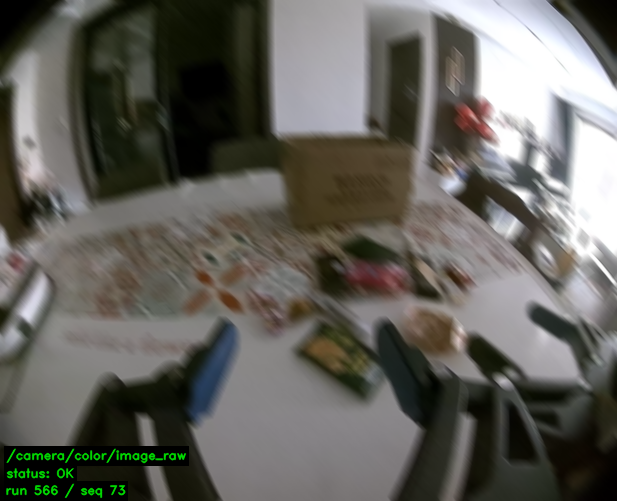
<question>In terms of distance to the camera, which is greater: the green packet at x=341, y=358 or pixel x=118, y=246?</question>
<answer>Pixel x=118, y=246</answer>
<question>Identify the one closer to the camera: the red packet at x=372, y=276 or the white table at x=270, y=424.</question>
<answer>The white table</answer>
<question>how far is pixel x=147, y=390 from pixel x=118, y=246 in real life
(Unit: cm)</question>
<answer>50.3 centimeters</answer>
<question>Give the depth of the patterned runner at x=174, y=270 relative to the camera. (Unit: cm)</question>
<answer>33.9 centimeters</answer>
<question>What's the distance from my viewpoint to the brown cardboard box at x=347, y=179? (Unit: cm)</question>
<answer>37.8 centimeters</answer>
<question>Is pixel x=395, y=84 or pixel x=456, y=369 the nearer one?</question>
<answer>Pixel x=456, y=369</answer>
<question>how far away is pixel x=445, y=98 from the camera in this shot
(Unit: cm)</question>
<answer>180.2 centimeters</answer>
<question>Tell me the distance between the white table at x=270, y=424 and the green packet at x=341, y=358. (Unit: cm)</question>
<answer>9.2 centimeters</answer>
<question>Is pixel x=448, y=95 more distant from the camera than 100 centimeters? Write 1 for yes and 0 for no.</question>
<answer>1</answer>
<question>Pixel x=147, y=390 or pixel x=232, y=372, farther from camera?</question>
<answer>Pixel x=232, y=372</answer>
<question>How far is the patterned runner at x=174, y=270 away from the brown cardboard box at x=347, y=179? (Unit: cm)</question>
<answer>32.2 centimeters</answer>
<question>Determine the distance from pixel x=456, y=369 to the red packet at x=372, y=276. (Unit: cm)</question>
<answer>15.5 centimeters</answer>
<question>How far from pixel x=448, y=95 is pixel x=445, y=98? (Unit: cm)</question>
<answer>5.1 centimeters</answer>
